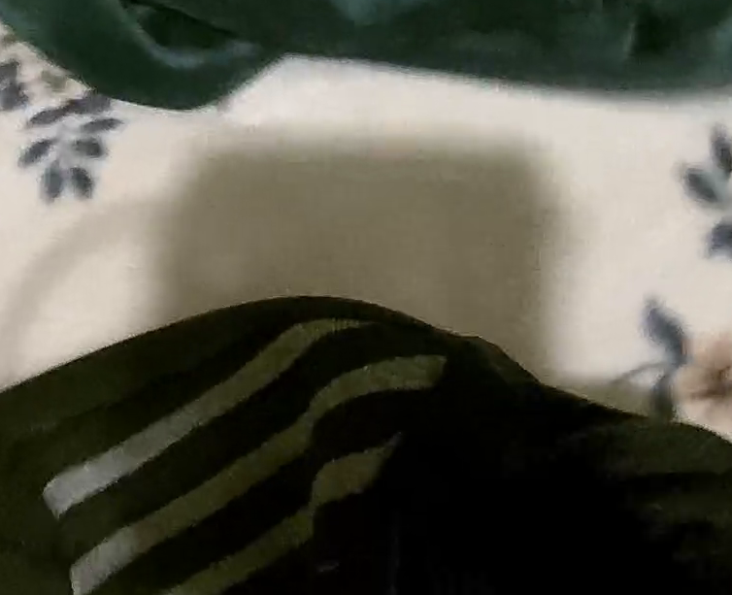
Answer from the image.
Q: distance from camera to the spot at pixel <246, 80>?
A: 18.3 centimeters
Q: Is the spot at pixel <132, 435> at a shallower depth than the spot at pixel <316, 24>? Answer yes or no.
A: Yes
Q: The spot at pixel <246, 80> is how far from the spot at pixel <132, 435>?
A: 11.5 centimeters
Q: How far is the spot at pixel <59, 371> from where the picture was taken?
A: 15.7 centimeters
